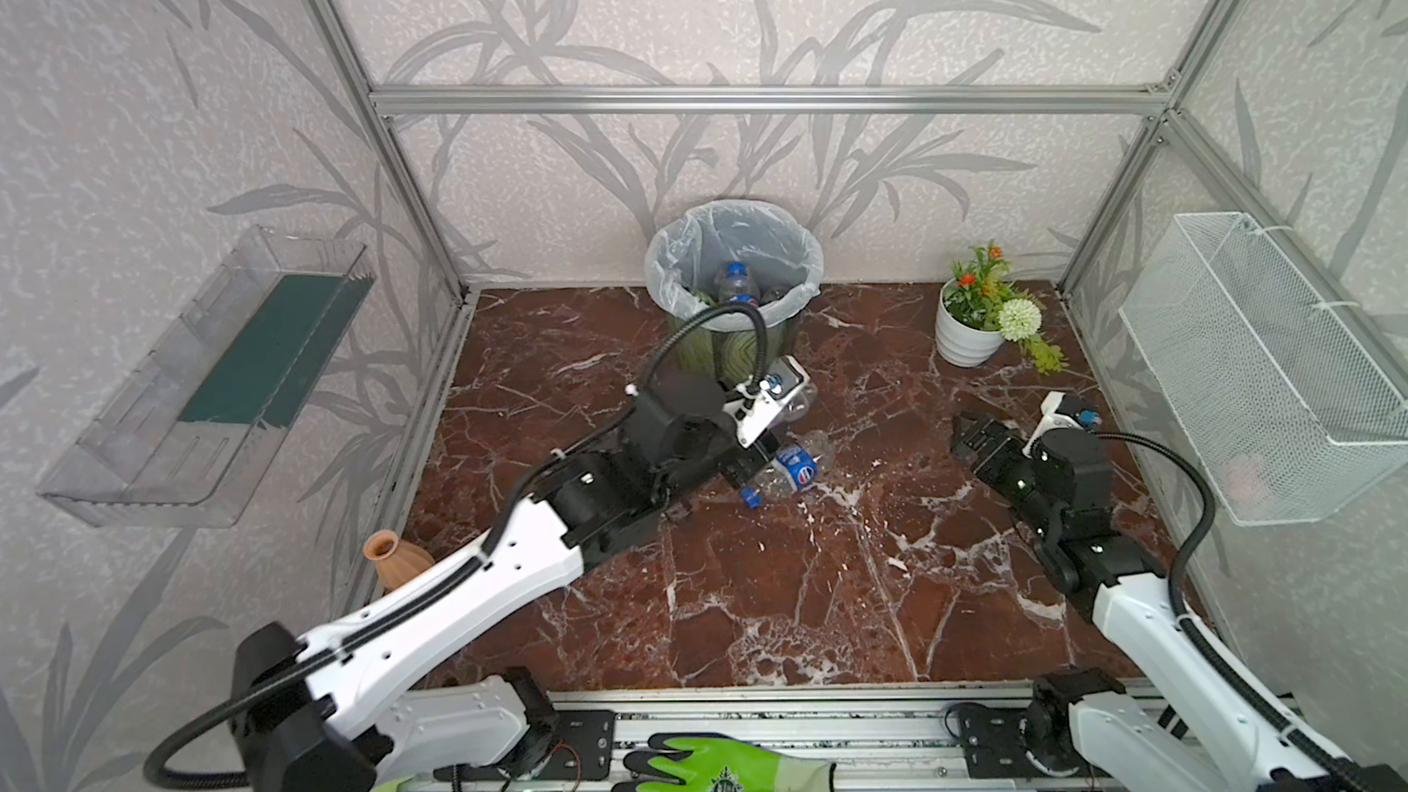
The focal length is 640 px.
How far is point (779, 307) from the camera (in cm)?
83.4
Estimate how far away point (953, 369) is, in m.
1.113
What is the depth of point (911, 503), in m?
0.951
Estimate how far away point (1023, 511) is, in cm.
70.3
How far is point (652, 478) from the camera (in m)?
0.519
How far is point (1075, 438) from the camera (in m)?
0.649
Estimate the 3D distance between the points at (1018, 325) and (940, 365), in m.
0.172
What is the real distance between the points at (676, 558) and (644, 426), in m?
0.448
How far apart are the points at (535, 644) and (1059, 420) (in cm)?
70.2
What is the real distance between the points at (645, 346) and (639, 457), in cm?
63.4
